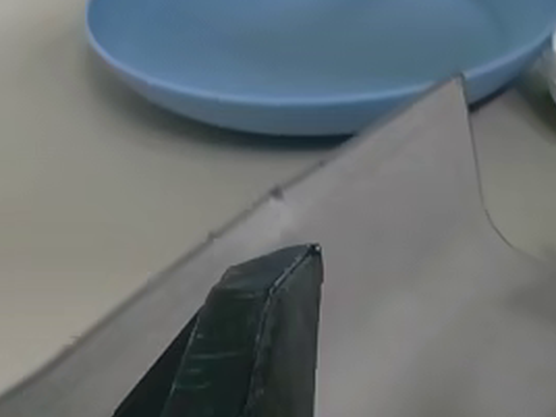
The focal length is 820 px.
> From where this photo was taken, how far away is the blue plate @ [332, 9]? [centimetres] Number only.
36.6
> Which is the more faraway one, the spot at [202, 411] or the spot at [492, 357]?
spot at [492, 357]
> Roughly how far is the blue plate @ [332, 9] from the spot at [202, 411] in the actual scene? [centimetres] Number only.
31.7
